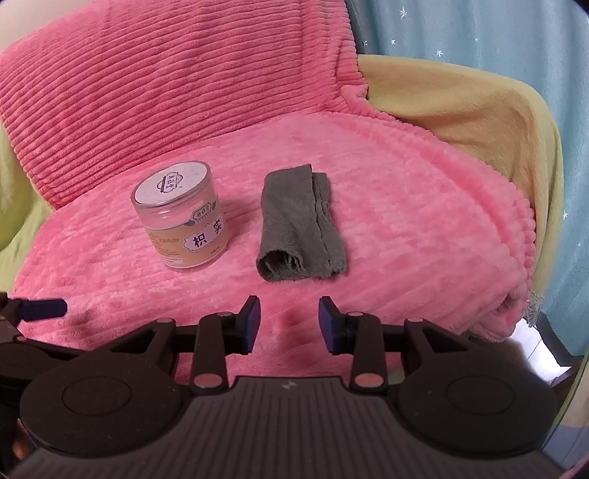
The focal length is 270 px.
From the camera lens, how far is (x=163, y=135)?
0.517 m

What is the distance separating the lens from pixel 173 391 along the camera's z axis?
5.0cm

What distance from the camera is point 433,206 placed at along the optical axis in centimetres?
29.8

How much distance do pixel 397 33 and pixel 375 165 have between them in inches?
17.20

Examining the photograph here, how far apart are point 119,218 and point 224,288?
262mm

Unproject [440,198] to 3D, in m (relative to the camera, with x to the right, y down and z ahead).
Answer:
(0.189, -0.045, 0.307)

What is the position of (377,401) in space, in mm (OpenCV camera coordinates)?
(19, 35, 48)

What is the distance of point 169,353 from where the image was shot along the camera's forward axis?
0.239ft

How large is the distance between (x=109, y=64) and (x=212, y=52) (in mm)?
220

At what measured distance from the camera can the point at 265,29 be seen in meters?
0.490

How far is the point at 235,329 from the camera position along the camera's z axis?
0.295 feet

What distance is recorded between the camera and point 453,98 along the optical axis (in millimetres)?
374

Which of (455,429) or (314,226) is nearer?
(455,429)

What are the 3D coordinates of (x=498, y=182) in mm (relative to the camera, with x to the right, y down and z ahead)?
(309, -76, 314)

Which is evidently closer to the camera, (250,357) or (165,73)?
(250,357)

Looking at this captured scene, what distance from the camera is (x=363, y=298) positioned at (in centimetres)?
21.8

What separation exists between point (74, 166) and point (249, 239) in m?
0.477

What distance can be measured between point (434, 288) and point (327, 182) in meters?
0.172

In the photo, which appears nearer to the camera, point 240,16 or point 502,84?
point 502,84

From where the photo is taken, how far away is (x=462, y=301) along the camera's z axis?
0.197m

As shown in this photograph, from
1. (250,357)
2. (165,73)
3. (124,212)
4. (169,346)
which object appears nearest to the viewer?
(169,346)

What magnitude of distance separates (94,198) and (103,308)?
0.333 meters

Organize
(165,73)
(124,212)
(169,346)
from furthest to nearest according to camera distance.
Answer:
(165,73)
(124,212)
(169,346)
